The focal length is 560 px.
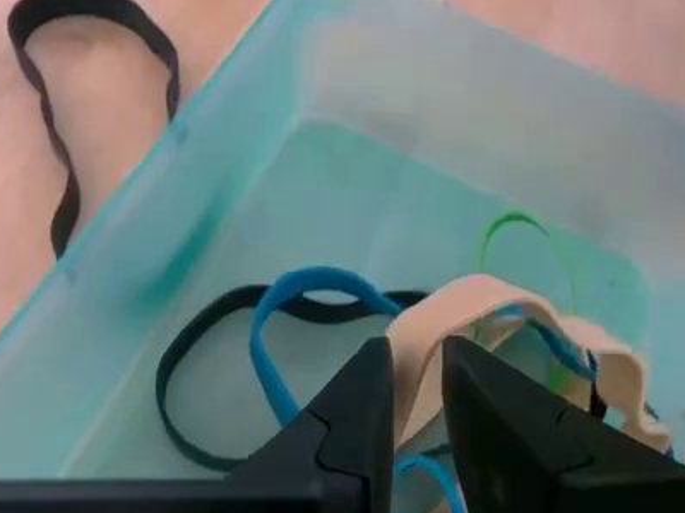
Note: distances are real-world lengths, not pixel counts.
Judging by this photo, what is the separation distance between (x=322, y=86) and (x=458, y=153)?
0.06 metres

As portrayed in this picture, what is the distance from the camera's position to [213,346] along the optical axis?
18.2 centimetres

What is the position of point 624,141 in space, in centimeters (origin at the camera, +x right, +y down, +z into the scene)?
(11.0, -4.5, 21.2)

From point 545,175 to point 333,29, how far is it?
105 millimetres

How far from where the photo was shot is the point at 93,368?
0.559ft

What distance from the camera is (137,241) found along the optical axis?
0.16 m

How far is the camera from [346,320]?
19.4 cm

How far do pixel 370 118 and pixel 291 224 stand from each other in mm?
60

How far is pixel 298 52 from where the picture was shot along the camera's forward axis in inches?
8.01

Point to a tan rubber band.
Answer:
[607,377]

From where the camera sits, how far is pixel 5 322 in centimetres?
17.5

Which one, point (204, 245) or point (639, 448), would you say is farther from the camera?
point (204, 245)

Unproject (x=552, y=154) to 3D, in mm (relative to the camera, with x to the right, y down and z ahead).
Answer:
(86, -42, 224)

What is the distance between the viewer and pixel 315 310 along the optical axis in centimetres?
19.2

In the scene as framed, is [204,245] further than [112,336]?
Yes

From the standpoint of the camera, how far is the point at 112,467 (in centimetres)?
16.0

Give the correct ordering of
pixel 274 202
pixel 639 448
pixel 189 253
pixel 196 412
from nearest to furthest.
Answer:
pixel 639 448, pixel 196 412, pixel 189 253, pixel 274 202

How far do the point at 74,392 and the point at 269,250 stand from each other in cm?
7.7
